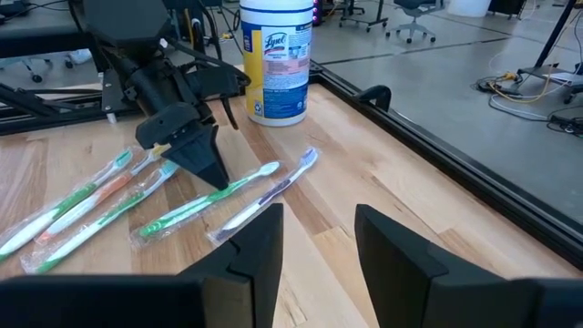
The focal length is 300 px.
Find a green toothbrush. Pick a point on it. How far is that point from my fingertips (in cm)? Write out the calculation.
Where the fingertips would meet: pixel (320, 215), depth ≈ 10.9 cm
Green toothbrush: pixel (199, 204), depth ≈ 35.2 cm
Ahead = object depth − fingertip depth = 35.2 − 10.9 = 24.3 cm
Right of the fingertips ≈ -12.1 cm
Down from the fingertips ≈ 2.8 cm
Distance = √(ahead² + right² + down²) = √(24.3² + (-12.1)² + 2.8²) = 27.3 cm
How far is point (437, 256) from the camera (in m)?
0.066
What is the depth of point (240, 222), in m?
0.329
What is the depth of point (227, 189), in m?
0.375
